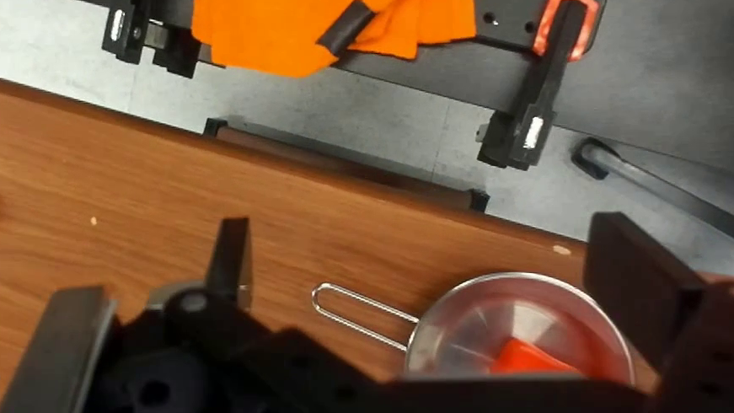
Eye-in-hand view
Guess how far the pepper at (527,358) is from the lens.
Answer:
Around 15.7 in.
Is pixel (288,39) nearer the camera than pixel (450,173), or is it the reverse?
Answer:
Closer: pixel (288,39)
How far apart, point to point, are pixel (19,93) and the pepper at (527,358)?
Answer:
roughly 15.6 in
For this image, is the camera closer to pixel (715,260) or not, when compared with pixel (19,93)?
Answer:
Nope
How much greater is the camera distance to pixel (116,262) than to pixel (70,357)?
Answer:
Pixel (116,262) is 13.5 in farther back.
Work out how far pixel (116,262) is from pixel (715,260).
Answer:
My estimate is 43.5 in.
